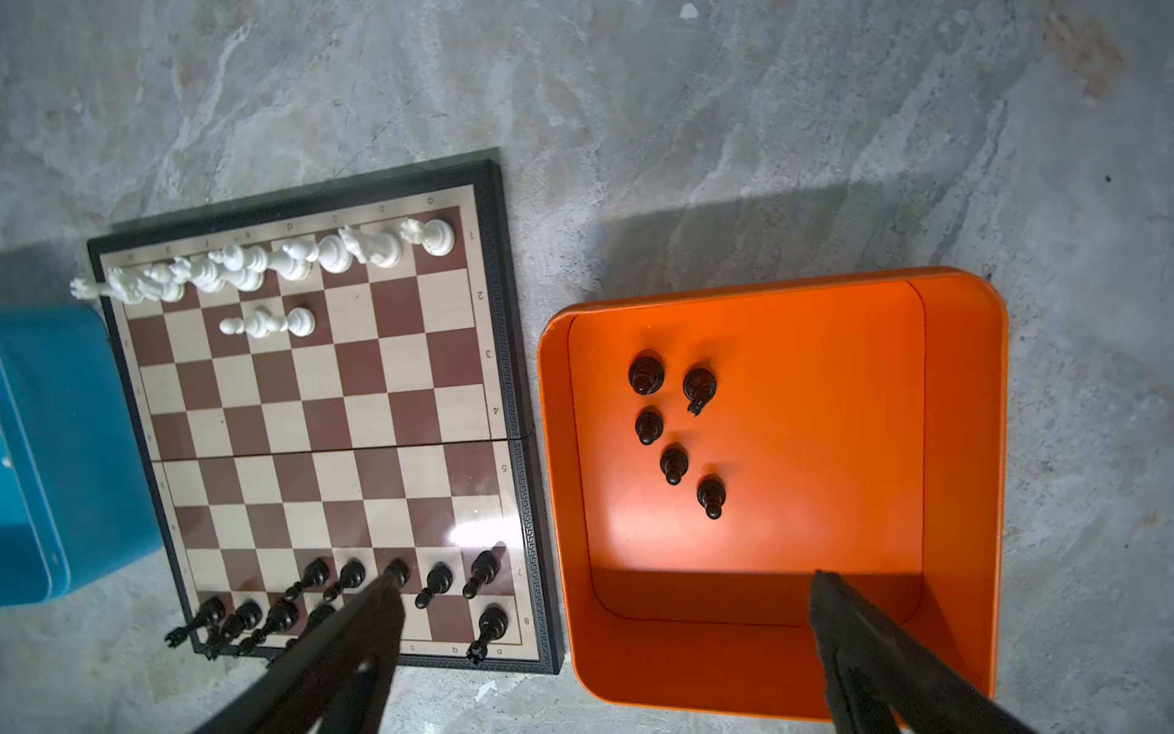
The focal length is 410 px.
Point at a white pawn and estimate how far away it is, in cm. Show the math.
Pixel: (434, 235)
Edges: (401, 237), (454, 238)
Apparent span = sqrt((454 - 401)**2 + (238 - 237)**2) = 53 px
Physical span ~ 2.8 cm
Depth = focal length * physical span / apparent span = 410 * 2.8 / 53 = 21.7 cm
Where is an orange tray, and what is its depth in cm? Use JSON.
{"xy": [850, 432], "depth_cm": 21.8}
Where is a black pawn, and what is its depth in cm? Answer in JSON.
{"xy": [438, 577], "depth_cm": 25.4}
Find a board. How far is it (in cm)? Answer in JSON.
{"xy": [340, 444], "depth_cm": 26.1}
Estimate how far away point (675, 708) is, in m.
0.20
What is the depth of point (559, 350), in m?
0.22
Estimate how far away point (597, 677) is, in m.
0.21
